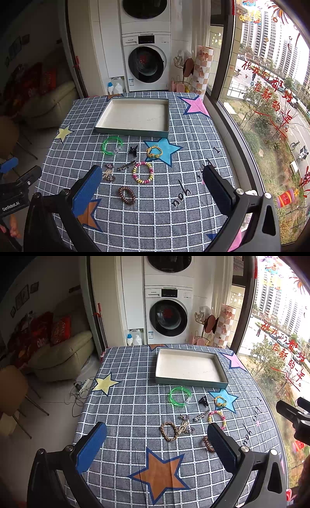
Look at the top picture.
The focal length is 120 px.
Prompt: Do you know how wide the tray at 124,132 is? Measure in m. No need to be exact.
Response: 0.30

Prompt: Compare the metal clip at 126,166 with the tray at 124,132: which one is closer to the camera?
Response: metal clip

